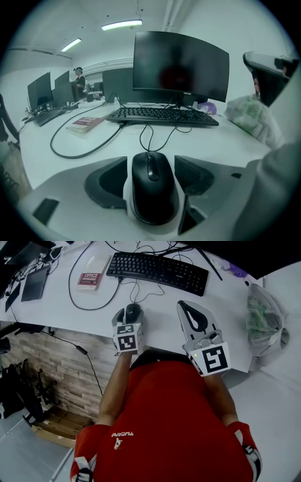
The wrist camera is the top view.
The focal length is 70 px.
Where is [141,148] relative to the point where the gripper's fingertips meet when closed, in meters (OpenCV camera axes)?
(-0.031, 0.013, 0.046)

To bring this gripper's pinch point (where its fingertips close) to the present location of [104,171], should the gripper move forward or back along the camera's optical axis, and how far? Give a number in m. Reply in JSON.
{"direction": "back", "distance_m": 0.067}

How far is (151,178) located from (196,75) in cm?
47.6

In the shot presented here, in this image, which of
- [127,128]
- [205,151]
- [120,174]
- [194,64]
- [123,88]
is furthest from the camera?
[123,88]

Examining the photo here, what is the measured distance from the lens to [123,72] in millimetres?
402

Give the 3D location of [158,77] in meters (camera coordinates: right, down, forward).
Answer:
(0.036, -0.229, 0.342)

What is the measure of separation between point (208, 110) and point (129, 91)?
558mm

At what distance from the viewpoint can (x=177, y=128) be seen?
239mm

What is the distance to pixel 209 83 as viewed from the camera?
12.66 inches

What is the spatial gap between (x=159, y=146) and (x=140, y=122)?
0.120 metres

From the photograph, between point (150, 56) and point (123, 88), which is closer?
point (150, 56)

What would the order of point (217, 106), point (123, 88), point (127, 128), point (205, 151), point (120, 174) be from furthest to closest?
point (217, 106) > point (123, 88) > point (127, 128) > point (205, 151) > point (120, 174)

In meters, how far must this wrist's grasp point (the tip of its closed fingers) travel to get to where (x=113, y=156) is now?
0.095

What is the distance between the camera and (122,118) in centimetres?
24.3

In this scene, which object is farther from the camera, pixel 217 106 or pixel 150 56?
pixel 217 106

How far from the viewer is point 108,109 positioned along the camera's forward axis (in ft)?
1.340

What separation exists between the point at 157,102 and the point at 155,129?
32.8cm

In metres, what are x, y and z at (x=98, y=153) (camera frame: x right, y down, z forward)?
(-0.121, 0.076, 0.130)

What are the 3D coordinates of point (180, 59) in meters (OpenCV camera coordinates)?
(0.153, -0.323, 0.291)

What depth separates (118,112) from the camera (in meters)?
0.283

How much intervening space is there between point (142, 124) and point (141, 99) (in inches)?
11.75

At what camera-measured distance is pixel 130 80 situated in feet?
1.410

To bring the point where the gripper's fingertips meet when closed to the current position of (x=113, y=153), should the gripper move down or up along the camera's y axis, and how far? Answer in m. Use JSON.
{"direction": "down", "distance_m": 0.020}

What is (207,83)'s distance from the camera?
326 mm

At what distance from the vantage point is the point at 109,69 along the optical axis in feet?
9.332

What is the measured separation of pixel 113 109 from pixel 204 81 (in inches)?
22.32

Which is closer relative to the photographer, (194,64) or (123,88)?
(194,64)
